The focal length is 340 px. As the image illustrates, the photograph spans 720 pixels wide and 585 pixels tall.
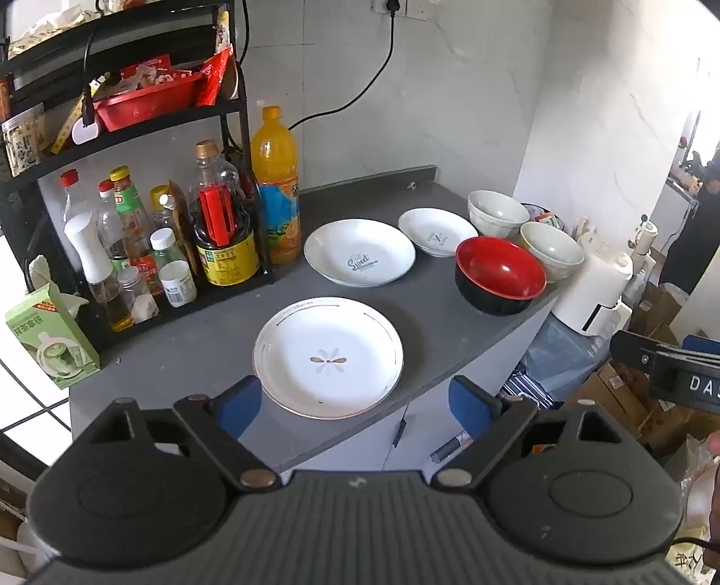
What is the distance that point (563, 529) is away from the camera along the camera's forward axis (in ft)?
0.13

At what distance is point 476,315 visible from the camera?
0.56 m

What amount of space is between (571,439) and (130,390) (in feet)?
1.72

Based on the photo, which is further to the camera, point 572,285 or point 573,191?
point 573,191

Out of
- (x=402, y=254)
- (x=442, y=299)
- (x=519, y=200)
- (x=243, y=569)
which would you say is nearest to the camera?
(x=243, y=569)

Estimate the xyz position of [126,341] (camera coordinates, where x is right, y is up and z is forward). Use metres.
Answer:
(-0.387, -0.070, 0.466)

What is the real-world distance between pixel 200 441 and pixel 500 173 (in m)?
1.34

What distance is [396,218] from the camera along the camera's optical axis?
0.77m

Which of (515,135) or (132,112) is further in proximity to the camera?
(515,135)

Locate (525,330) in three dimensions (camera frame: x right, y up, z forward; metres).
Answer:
(0.373, -0.068, 0.671)

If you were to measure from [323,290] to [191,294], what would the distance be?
0.755ft

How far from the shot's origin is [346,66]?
596 mm

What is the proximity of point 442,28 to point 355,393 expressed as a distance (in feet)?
2.87

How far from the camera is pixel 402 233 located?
2.148 feet

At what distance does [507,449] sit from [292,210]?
1.786ft

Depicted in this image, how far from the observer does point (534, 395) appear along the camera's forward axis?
1.00 metres

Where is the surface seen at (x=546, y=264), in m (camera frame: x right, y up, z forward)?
(0.372, 0.070, 0.579)

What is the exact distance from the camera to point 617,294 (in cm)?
74.5

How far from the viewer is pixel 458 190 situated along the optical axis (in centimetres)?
107.9

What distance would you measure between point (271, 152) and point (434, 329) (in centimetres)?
38.2

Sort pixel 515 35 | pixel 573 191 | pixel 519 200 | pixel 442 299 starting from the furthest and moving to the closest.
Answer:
pixel 519 200 → pixel 573 191 → pixel 515 35 → pixel 442 299

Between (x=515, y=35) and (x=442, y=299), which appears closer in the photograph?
(x=442, y=299)

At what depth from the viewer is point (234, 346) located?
0.48m
